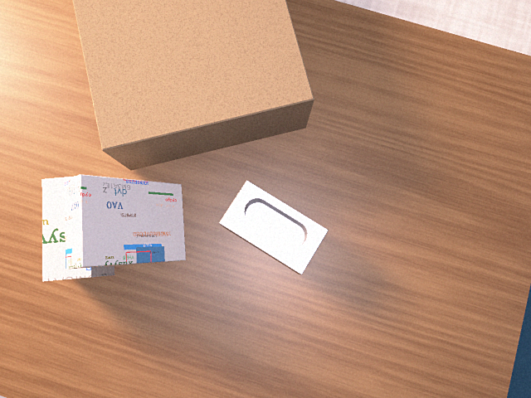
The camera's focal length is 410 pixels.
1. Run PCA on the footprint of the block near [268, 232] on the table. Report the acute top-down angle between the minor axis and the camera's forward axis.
32°.
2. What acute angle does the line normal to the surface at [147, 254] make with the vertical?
47°.
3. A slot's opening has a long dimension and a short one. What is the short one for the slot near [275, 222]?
0.7 in.
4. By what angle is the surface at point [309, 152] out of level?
0°.
